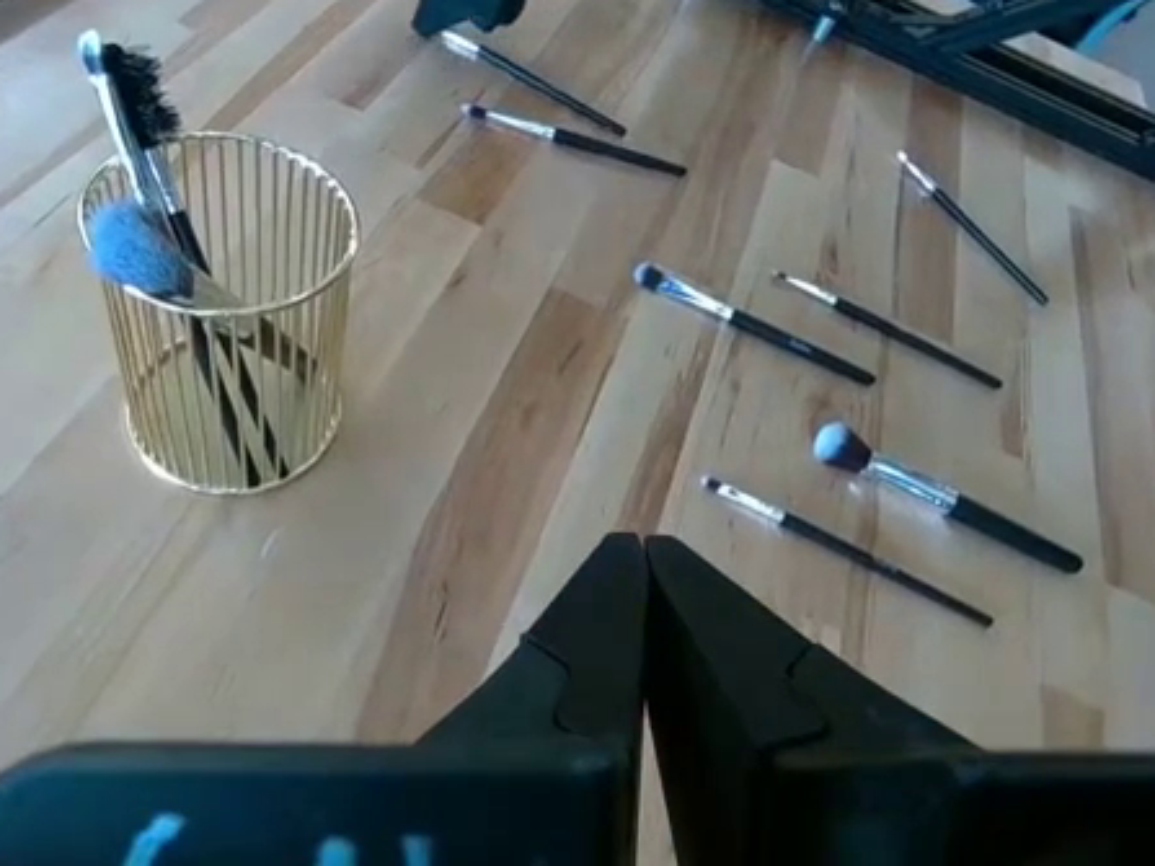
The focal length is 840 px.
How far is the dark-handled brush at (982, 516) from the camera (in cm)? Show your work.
Physical size: about 14.7 cm
Edges: (817, 434), (1080, 566)
Apparent size = sqrt((1080 - 817)^2 + (566 - 434)^2) = 294 px
Distance = focal length * physical size / apparent size = 840 * 14.7 / 294 = 42.0 cm
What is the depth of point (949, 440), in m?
0.44
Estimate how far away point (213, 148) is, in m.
0.27
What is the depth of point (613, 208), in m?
0.47
